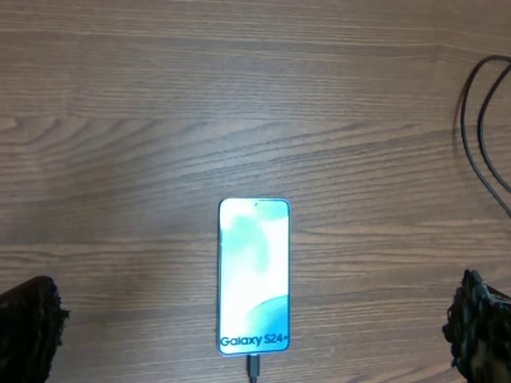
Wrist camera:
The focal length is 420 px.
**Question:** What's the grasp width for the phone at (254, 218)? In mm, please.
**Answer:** 74 mm.

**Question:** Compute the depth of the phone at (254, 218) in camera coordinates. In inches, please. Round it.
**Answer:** 17 in.

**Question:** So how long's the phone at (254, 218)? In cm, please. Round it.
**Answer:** 16 cm.

